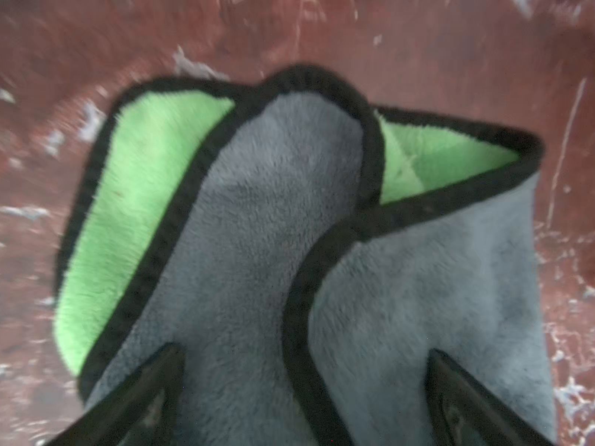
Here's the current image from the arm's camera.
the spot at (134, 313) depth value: 96 mm
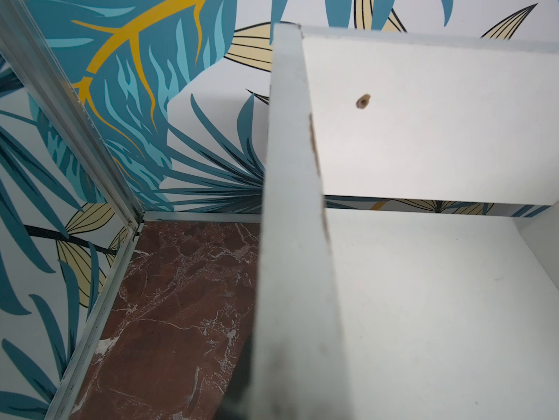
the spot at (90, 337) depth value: 379 mm
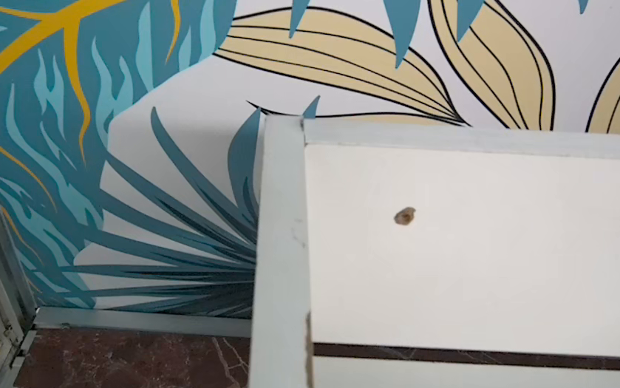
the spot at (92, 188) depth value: 441 mm
